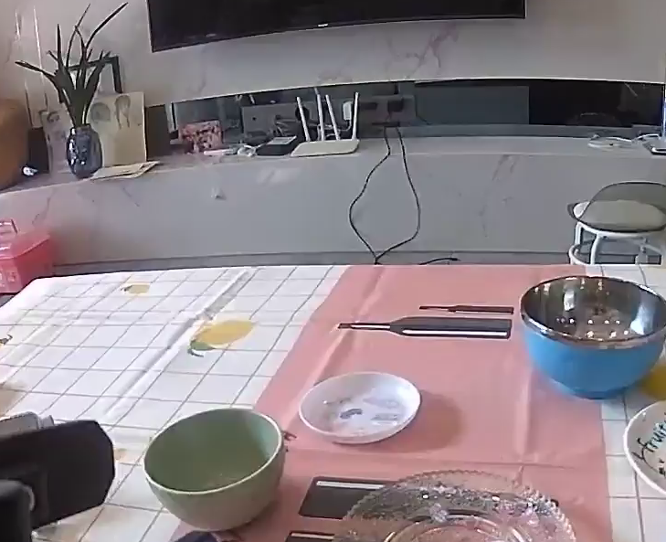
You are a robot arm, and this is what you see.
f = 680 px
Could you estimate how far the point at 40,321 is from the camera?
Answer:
847 millimetres
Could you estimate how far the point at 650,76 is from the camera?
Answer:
1915 millimetres
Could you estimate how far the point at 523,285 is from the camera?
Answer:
762 millimetres
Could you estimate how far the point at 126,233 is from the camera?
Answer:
2290 millimetres
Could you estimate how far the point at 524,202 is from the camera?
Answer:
1918 millimetres
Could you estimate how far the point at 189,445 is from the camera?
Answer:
474 millimetres
